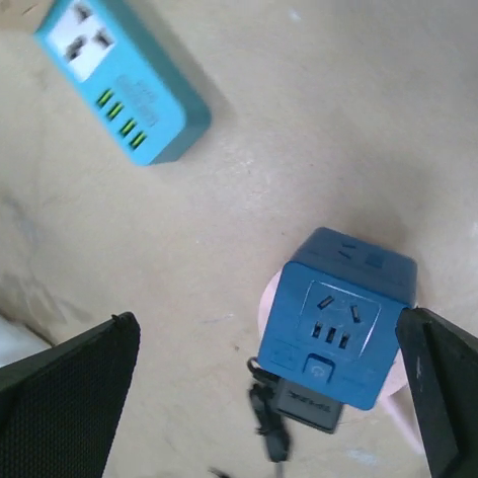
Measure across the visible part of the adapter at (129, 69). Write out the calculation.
Real size ≈ 5.5 cm
Edge pixels: (87, 103), (160, 46)
Size in pixels = √((160 − 87)² + (103 − 46)²) = 93 px
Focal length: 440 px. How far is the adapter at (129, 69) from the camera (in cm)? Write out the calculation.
Depth = focal length × real size ÷ size in pixels = 440 × 5.5 ÷ 93 = 26.0 cm
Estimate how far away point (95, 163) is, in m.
0.300
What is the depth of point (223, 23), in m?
0.251
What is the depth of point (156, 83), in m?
0.239
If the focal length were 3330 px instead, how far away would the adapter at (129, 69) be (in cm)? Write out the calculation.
Depth = focal length × real size ÷ size in pixels = 3330 × 5.5 ÷ 93 = 196.9 cm
